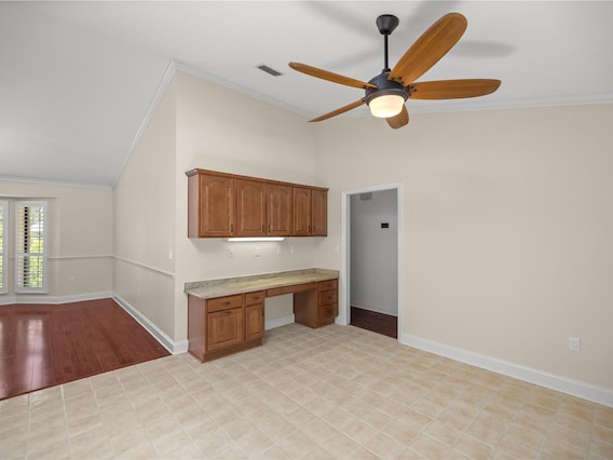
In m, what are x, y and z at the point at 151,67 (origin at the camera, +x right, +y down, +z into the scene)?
(-1.85, -1.94, 3.76)

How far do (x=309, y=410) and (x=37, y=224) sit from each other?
732 cm

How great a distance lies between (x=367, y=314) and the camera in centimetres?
564

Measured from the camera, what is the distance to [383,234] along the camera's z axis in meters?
5.76

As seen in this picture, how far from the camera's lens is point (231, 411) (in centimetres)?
261

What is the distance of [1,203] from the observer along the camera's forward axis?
21.6 feet

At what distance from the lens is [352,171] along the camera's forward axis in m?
4.85

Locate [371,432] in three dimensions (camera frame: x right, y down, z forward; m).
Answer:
(0.49, 1.52, 2.33)

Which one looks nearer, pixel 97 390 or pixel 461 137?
pixel 97 390

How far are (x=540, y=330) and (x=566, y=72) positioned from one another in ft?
7.80

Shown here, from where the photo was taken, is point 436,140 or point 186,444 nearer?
point 186,444

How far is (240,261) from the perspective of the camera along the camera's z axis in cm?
444

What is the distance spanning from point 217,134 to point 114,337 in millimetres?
3191

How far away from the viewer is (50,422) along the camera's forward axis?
97.4 inches

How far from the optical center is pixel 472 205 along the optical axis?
3.53 m

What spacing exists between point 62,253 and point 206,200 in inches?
202

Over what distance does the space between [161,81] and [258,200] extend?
1.97 meters

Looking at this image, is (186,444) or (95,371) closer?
(186,444)

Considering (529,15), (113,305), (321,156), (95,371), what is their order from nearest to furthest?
(529,15) → (95,371) → (321,156) → (113,305)

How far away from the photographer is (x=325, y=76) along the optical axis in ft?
6.73

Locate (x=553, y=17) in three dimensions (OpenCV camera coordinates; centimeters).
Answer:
(159, -136, 197)

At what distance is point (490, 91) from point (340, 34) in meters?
1.36

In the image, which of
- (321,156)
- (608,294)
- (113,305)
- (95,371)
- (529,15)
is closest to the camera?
(529,15)
